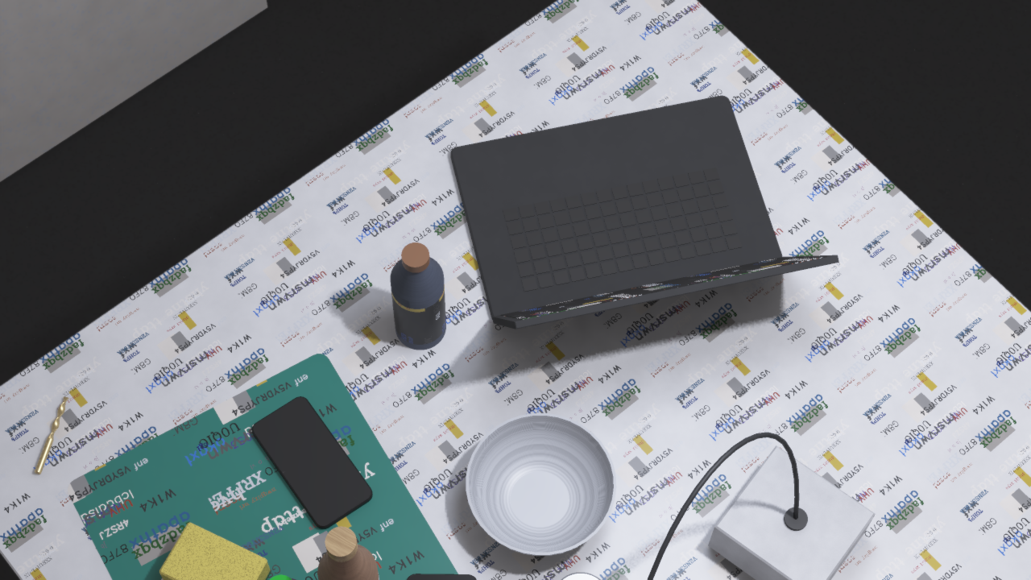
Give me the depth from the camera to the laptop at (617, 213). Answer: ~2.13 m
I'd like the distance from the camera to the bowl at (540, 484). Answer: ~1.99 m
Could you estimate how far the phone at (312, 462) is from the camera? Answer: ~1.99 m
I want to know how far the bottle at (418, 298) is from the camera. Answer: ~1.95 m
